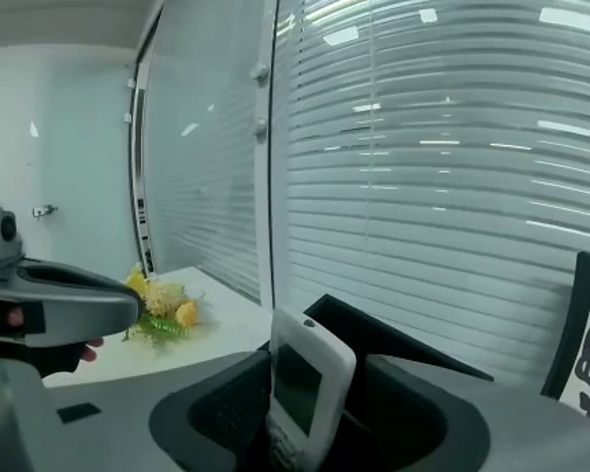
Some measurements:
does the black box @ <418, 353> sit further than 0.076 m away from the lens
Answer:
Yes.
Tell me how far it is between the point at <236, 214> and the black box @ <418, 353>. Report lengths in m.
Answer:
0.430 m.
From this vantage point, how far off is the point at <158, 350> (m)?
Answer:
0.273 m.
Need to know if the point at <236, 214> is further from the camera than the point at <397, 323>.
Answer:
Yes.
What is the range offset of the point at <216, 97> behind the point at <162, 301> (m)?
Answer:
0.155 m.
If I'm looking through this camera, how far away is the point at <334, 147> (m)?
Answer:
0.283 m.
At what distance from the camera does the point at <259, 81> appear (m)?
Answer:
0.312 m.
